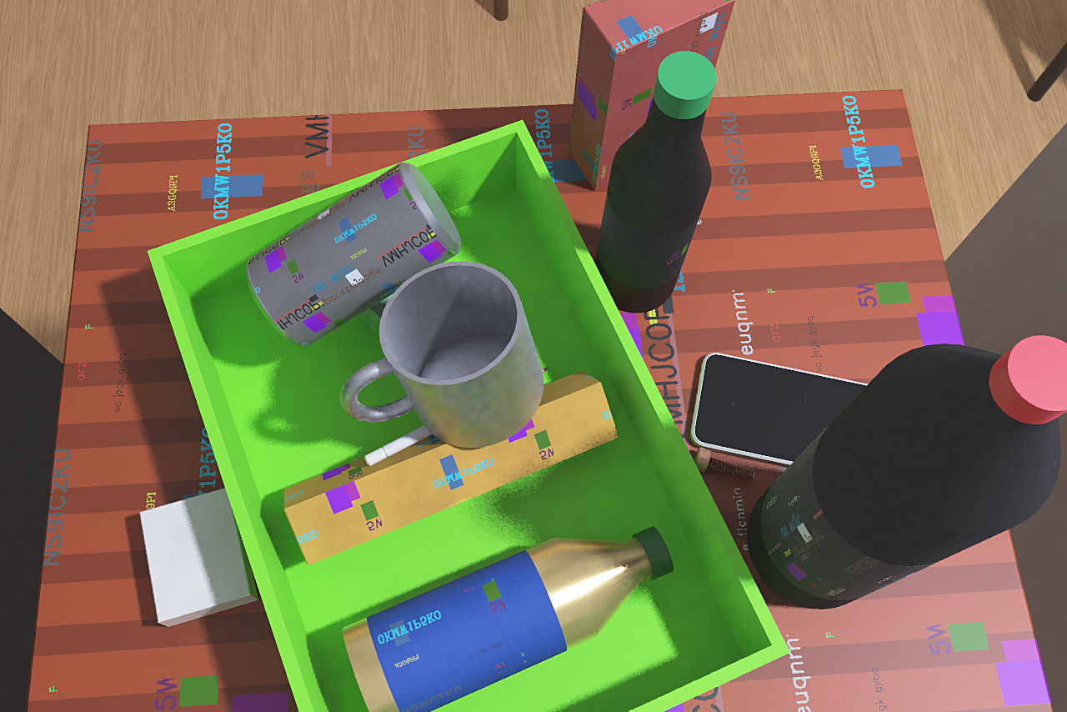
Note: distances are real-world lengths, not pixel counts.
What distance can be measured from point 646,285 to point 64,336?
51.51 inches

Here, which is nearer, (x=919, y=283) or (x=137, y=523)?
(x=137, y=523)

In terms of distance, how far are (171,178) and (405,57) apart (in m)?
1.220

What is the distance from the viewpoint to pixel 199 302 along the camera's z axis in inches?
28.19

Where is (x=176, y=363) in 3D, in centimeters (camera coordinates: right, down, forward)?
(-24.6, 0.5, 70.2)

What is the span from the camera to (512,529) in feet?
2.171

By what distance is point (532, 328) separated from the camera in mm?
715

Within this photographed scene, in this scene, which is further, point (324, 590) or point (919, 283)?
point (919, 283)

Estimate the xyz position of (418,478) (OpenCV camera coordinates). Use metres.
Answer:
(-0.070, 0.075, 0.625)

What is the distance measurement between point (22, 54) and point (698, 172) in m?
1.723

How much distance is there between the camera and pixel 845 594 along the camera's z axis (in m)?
0.592

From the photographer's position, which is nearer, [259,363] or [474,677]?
[474,677]

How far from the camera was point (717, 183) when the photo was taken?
76.5 centimetres

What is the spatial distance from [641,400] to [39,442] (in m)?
0.809

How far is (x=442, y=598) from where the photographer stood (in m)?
0.590

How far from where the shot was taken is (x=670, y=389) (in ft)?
2.308

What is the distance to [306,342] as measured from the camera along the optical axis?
0.641m
